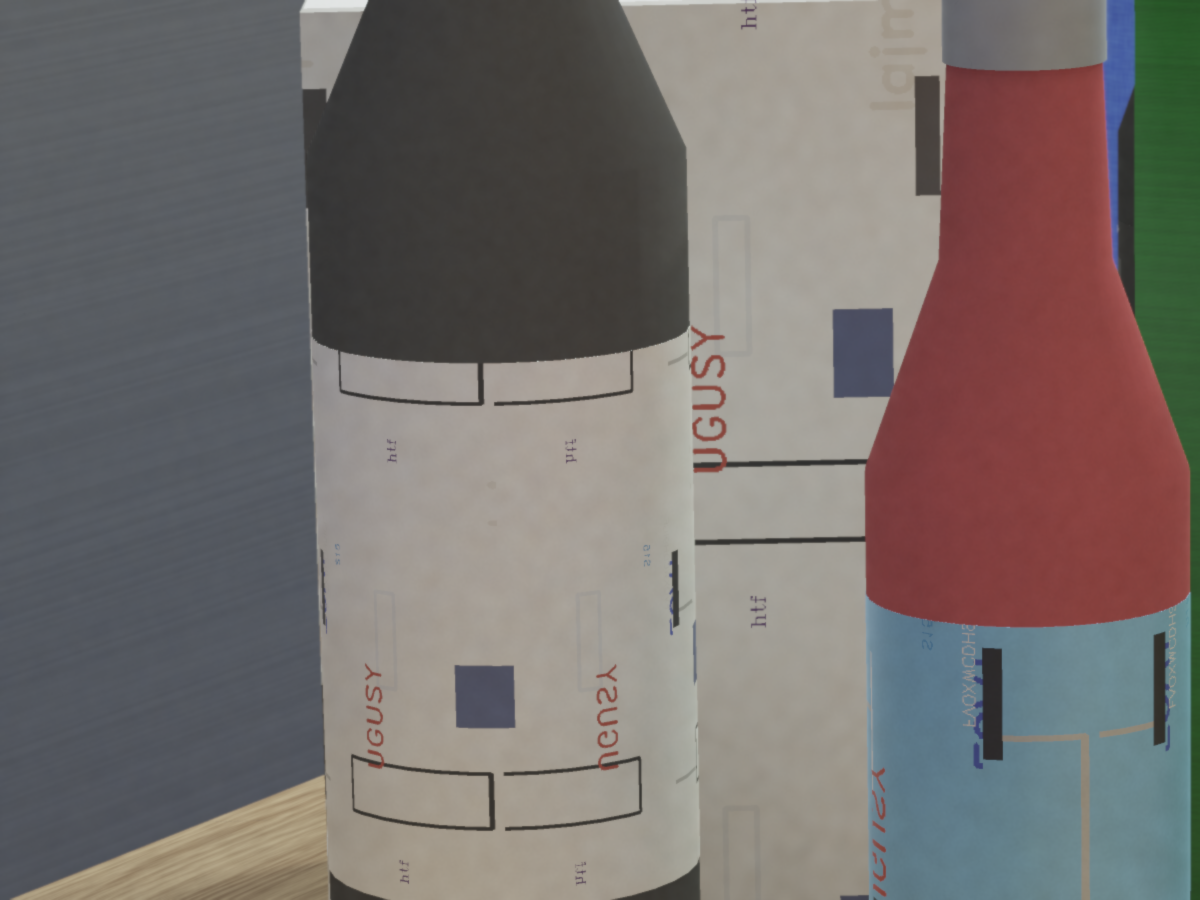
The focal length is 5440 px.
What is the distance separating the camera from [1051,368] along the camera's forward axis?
979 millimetres

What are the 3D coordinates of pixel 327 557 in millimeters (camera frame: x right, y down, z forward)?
(-55, 22, 1088)

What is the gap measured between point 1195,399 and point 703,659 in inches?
4.80

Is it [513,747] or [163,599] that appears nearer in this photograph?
[513,747]

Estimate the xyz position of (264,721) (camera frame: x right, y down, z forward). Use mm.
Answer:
(-105, 85, 1695)

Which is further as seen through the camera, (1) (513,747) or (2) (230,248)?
(2) (230,248)

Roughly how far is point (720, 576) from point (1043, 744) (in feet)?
0.69

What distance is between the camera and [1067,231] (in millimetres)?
982

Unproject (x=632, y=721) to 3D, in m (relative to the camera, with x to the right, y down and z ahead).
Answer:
(0.006, 0.054, 1.079)

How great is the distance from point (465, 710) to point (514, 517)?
0.04 meters

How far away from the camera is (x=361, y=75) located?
1066 mm

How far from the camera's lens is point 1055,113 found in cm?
97.8

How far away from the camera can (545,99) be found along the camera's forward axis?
1053 mm

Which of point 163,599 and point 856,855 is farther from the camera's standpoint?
point 163,599

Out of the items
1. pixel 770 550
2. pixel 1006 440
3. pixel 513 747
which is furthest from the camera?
pixel 770 550

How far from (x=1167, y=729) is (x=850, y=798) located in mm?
208

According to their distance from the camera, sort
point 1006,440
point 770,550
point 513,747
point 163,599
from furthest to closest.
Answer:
point 163,599 → point 770,550 → point 513,747 → point 1006,440

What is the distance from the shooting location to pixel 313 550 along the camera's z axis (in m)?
1.71

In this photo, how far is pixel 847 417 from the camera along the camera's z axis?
1180 millimetres

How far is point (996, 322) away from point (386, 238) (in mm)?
137

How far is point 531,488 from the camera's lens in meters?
1.06

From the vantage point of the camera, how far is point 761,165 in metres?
1.17

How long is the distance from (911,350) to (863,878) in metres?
0.23
